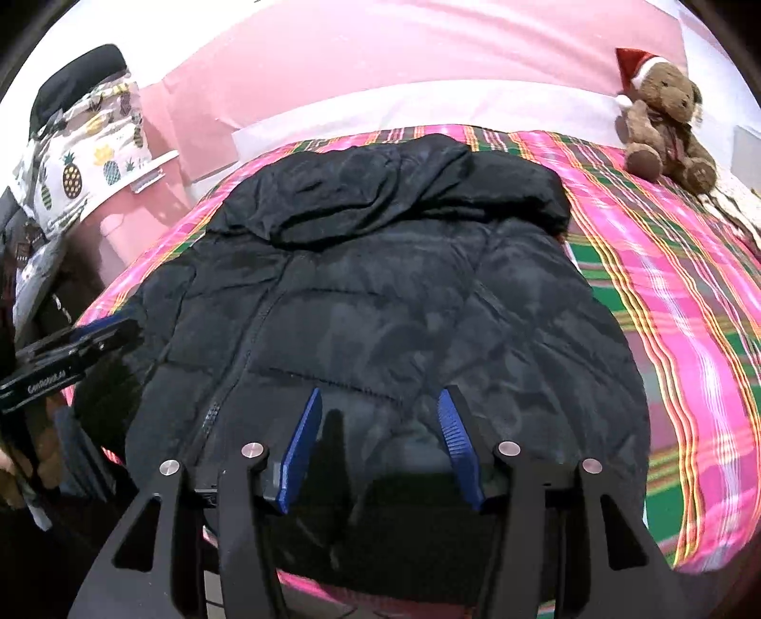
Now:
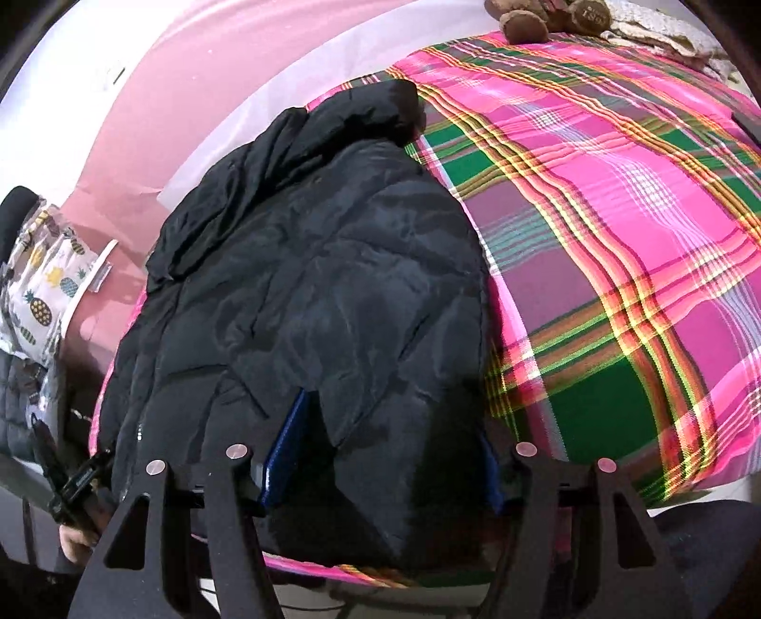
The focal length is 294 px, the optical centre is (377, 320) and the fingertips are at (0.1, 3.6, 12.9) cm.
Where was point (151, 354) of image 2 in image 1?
[233, 319]
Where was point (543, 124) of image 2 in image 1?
[657, 287]
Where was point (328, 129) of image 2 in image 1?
[505, 193]
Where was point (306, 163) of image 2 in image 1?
[464, 208]
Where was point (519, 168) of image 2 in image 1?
[643, 325]
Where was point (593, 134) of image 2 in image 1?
[687, 315]
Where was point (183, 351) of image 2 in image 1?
[305, 346]
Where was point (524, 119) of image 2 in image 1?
[645, 274]
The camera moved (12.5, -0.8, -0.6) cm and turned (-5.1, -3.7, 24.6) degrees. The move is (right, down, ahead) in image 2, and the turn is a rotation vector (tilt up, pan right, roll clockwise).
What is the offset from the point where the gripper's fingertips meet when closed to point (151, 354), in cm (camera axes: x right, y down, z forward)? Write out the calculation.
Match in image 1: (233, 319)
Lens distortion: too large to triangulate
Depth ≈ 21.1 cm
Right of the camera ≈ -20.8 cm
Down from the camera ≈ 3.1 cm
Offset = (right, down, depth) − fingertips = (-20.8, 3.1, 21.1) − (0.1, 3.6, 12.9) = (-20.9, -0.5, 8.2) cm
Is that point where the fingertips would close? no
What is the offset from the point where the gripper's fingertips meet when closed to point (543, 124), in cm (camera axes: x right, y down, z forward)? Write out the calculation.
Match in image 1: (657, 287)
Lens distortion: too large to triangulate
Depth ≈ 18.4 cm
Right of the camera ≈ 14.6 cm
Down from the camera ≈ -17.1 cm
Offset = (right, down, depth) − fingertips = (14.6, -17.1, 18.4) − (0.1, 3.6, 12.9) = (14.5, -20.7, 5.5) cm
Is that point where the fingertips would close? no
